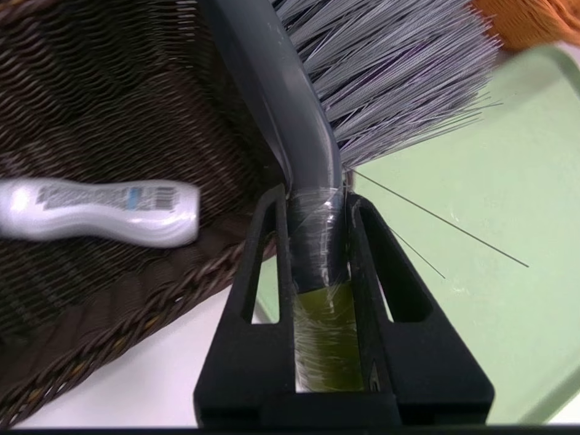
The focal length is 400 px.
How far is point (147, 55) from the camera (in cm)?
30.1
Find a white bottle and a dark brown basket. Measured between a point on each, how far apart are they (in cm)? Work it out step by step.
White bottle: at (37, 209), depth ≈ 24.8 cm
Dark brown basket: at (56, 85), depth ≈ 27.5 cm
Difference across the image ≈ 8.7 cm
Depth difference = 27.5 - 24.8 = 2.7 cm
Total distance = sqrt(difference across the image^2 + depth difference^2) = sqrt(8.7^2 + 2.7^2) = 9.1 cm
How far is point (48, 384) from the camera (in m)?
0.19
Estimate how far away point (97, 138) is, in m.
0.31
